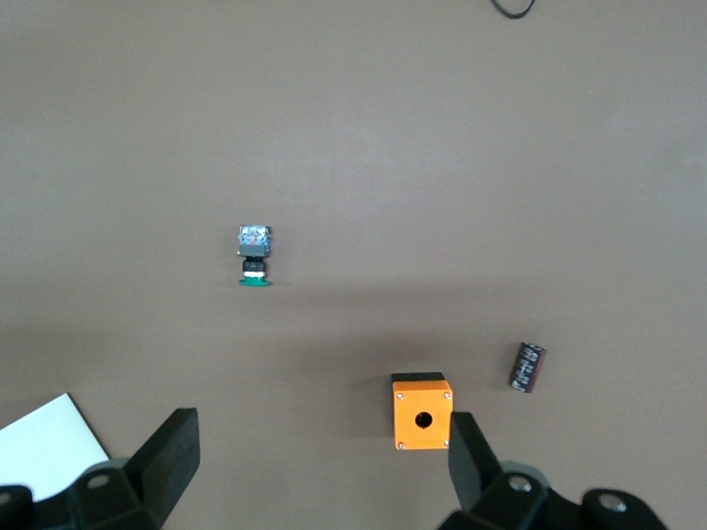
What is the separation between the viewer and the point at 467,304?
580mm

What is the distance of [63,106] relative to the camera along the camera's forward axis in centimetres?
55.3

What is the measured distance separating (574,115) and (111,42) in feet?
1.984

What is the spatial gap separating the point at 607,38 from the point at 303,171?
42.2 cm

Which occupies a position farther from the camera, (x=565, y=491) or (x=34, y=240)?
(x=565, y=491)

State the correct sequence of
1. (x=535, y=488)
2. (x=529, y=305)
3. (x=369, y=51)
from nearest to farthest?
(x=535, y=488)
(x=369, y=51)
(x=529, y=305)

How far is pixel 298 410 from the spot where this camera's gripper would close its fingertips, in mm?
465

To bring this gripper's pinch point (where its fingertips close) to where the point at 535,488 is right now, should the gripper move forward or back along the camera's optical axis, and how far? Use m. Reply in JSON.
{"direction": "back", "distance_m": 0.060}

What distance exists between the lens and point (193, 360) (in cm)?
59.3

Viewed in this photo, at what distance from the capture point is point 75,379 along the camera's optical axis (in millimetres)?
598

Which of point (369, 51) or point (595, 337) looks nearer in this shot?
point (369, 51)

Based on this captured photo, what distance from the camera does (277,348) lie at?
0.590 metres

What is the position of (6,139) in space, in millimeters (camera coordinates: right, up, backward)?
(-462, 168, -559)

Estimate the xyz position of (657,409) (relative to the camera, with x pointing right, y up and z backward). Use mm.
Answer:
(424, -200, -595)

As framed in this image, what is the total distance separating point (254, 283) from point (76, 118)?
320mm

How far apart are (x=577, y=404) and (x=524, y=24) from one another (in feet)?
1.683

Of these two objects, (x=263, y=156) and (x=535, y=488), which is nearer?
(x=535, y=488)

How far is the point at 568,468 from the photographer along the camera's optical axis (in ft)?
1.994

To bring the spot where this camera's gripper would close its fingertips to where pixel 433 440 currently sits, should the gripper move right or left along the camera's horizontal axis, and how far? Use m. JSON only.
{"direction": "right", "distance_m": 0.109}

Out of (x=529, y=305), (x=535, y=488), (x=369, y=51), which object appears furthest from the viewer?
(x=529, y=305)

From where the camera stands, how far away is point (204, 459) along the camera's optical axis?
61.1 centimetres

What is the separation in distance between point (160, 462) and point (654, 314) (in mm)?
652

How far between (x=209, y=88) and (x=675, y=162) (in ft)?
2.018

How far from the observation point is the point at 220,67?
1.790ft

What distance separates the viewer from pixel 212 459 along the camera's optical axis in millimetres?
611

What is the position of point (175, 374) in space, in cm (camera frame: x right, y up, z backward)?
(-25.4, -15.2, -59.6)

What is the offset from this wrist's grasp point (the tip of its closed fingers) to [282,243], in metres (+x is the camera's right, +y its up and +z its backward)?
(-0.088, 0.091, -0.409)
